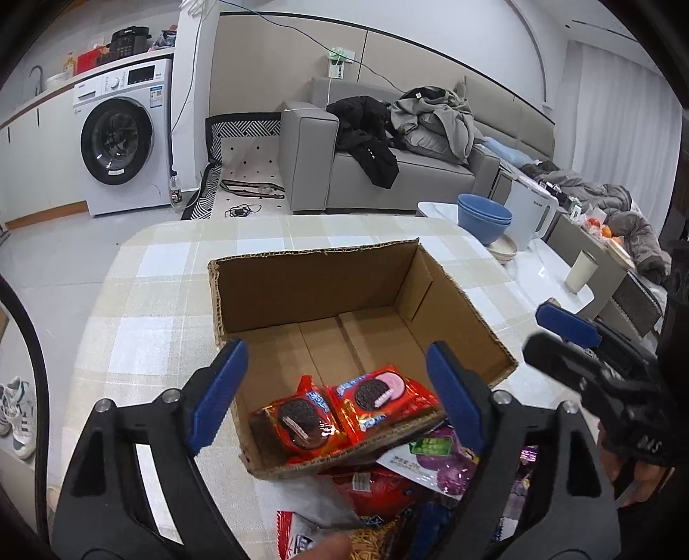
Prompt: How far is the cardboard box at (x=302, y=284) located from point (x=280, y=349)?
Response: approx 0.08 metres

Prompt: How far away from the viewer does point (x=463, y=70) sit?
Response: Depth: 2.02 metres.

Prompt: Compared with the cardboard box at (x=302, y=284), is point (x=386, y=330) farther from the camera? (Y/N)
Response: Y

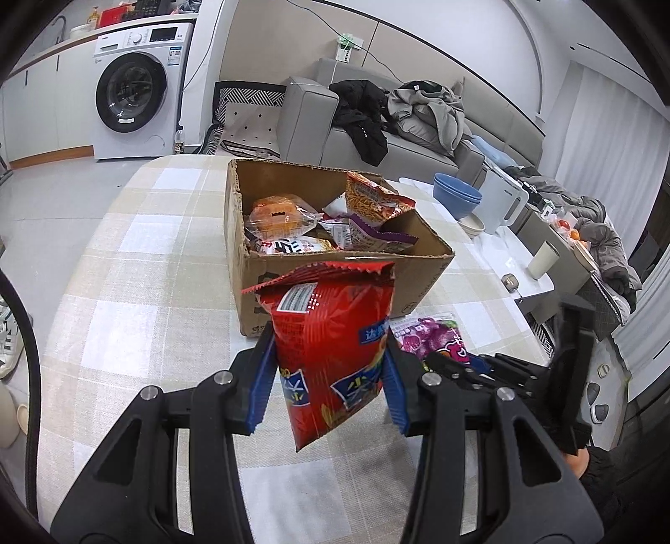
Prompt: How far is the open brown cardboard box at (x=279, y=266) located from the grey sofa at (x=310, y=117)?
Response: approx 1.33 metres

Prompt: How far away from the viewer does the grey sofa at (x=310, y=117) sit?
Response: Depth: 1.27 metres.

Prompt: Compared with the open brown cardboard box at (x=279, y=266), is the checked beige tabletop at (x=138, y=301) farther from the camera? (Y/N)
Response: Y

